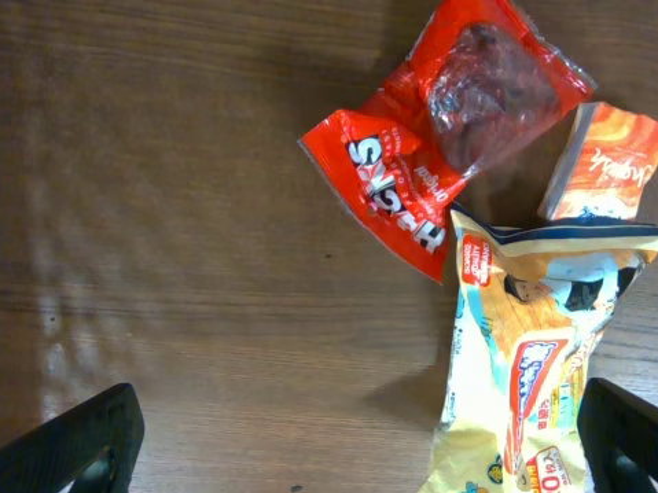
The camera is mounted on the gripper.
- From the camera's view, is the claim 'the orange packet @ (617, 143) is not left of the red snack packet @ (482, 88)' mistaken?
A: yes
B: no
- B: no
- Suppose someone at the camera is told the red snack packet @ (482, 88) is rightward of the orange packet @ (617, 143). Were they told the truth?
A: no
B: yes
- A: no
- The yellow snack bag @ (547, 276) would end up on which side, left or right, if the picture were turned through 180°?
A: right
B: left
- B: left
